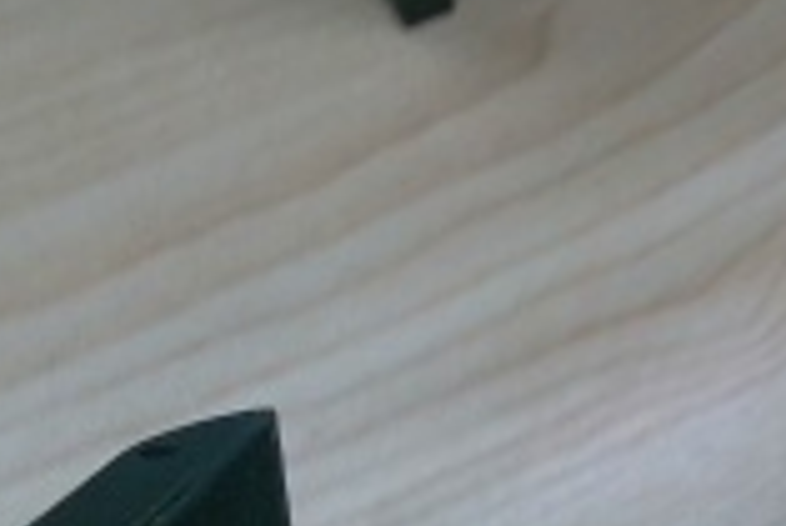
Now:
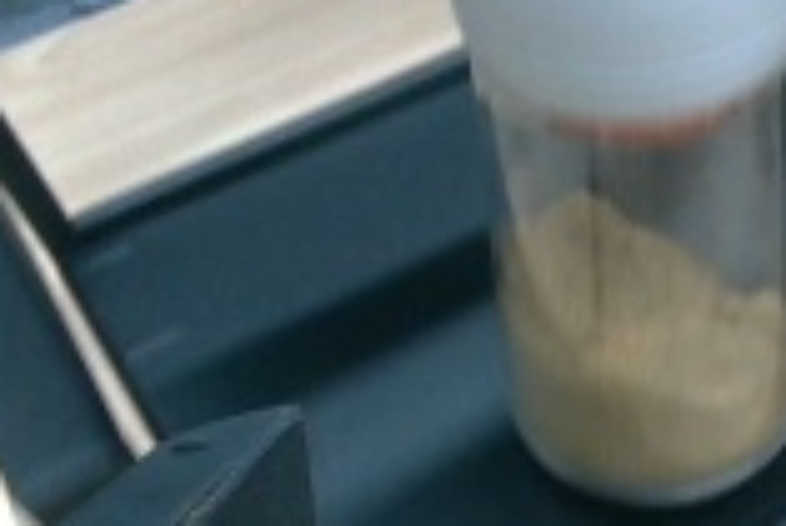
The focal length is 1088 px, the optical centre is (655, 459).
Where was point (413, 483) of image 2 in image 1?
out of view
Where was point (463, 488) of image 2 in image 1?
out of view
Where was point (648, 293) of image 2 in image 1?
out of view
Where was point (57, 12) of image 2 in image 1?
out of view
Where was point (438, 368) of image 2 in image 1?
out of view
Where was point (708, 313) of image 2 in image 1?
out of view
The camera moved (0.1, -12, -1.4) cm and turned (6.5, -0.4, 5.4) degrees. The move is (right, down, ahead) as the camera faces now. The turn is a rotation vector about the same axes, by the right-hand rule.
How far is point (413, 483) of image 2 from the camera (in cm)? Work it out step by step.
Same point in image 1: out of view, so can't triangulate
Depth by eye ≈ 25.0 cm
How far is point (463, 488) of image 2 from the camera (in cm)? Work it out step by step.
Same point in image 1: out of view, so can't triangulate
Depth by eye ≈ 24.8 cm
